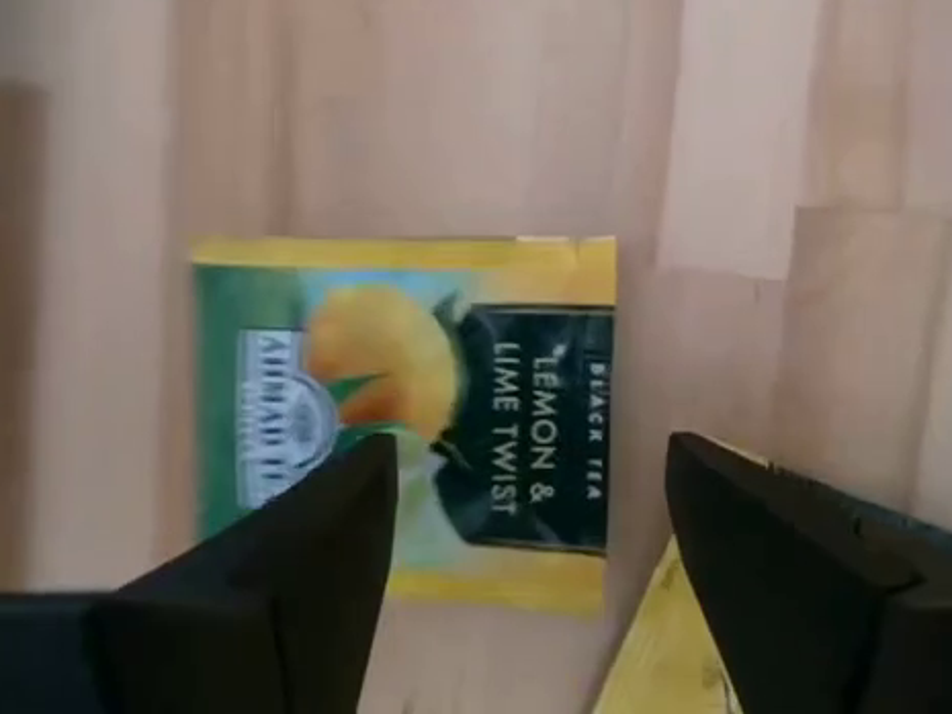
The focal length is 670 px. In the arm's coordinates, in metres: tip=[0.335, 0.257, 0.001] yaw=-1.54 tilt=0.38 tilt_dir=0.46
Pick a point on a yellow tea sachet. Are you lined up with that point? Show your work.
Yellow tea sachet: at (433, 342)
Where the gripper would land: (539, 461)
Offset right in the picture ≈ -0.018 m
Offset up in the picture ≈ 0.021 m
Picture right, in the arm's axes = (cos(yaw), sin(yaw)) = (cos(-1.54), sin(-1.54)) = (0.031, -1.000)
Picture up, in the arm's axes = (-sin(yaw), cos(yaw)) = (1.000, 0.031)
Move = offset right × picture right + offset up × picture up = -0.018 × (0.031, -1.000) + 0.021 × (1.000, 0.031) = (0.020, 0.019) m
Target = tip + move = (0.335, 0.257) + (0.020, 0.019) = (0.355, 0.276) m
Length of the move = √(0.020² + 0.019²) = 0.028 m
Lined up (within 0.02 m)? 0.028 ≥ 0.02, so no
